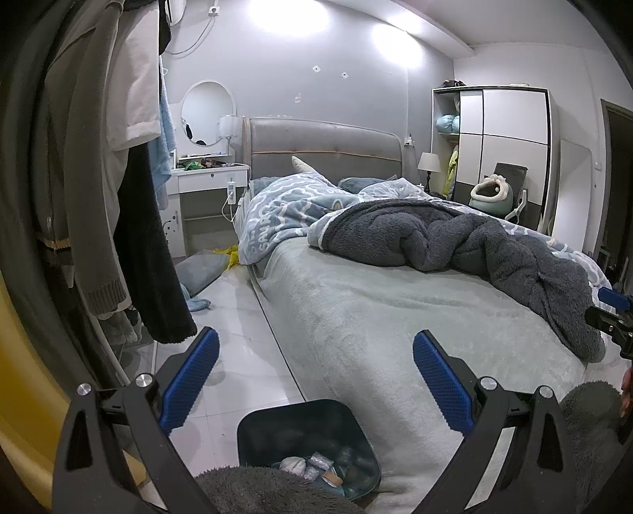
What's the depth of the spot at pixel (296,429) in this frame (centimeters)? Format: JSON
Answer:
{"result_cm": 44.2}
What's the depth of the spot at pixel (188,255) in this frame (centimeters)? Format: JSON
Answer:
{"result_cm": 167.8}
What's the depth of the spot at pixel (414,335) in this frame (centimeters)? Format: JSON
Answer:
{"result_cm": 37.7}
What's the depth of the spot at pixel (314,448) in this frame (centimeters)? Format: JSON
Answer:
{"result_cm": 49.5}
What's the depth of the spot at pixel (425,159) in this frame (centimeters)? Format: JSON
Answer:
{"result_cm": 231.2}
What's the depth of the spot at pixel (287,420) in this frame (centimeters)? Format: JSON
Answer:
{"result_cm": 41.7}
